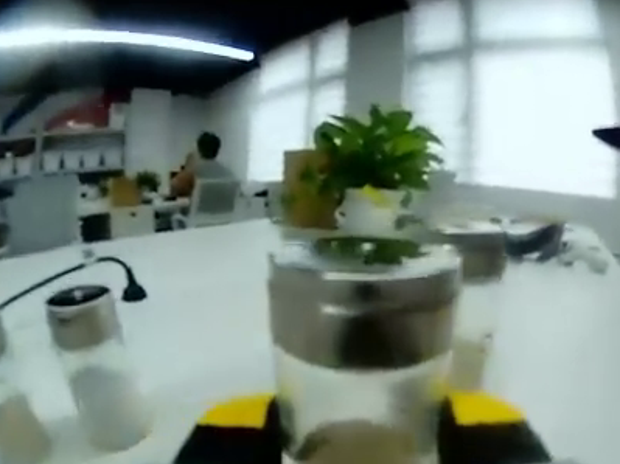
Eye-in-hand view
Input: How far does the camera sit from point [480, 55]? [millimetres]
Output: Looks like 1958 millimetres.
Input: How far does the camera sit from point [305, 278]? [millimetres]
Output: Looks like 75 millimetres.
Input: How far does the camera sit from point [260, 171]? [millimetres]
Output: Looks like 4107 millimetres.
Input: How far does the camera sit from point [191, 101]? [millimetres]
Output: Looks like 4992 millimetres.
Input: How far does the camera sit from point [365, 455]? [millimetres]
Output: Looks like 74 millimetres.
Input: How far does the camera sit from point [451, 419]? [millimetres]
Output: Looks like 81 millimetres.
